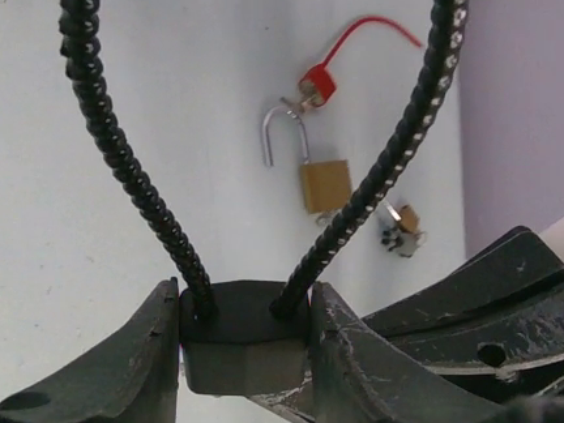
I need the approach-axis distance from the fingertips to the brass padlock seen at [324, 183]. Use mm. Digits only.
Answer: 320
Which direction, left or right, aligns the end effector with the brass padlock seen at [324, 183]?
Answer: right
